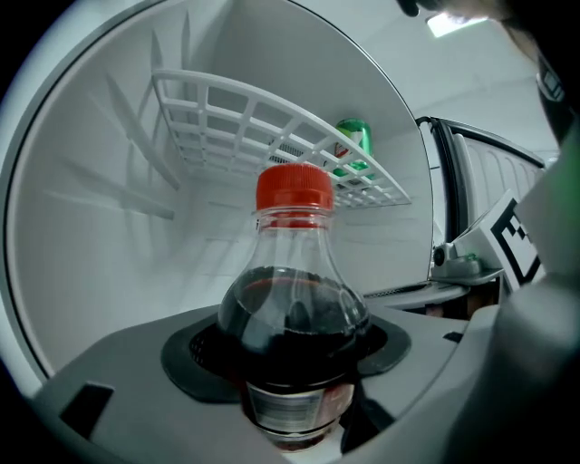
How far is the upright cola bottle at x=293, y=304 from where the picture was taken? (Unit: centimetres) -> about 6.5 centimeters
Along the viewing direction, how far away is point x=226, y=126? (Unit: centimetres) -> about 19.4 centimeters
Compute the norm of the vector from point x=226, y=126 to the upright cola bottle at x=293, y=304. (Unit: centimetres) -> about 28.7 centimeters
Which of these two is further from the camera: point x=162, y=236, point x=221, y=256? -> point x=221, y=256
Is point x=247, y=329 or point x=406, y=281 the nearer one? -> point x=247, y=329
